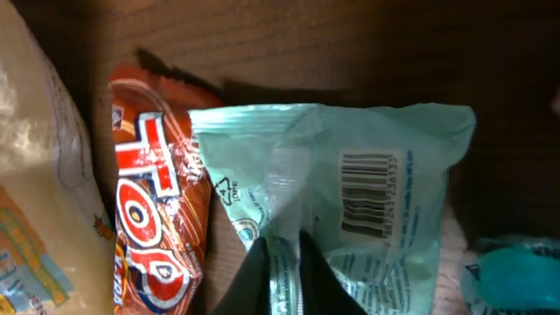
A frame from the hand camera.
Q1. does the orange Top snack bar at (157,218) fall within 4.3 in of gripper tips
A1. yes

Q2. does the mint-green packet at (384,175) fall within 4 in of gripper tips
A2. yes

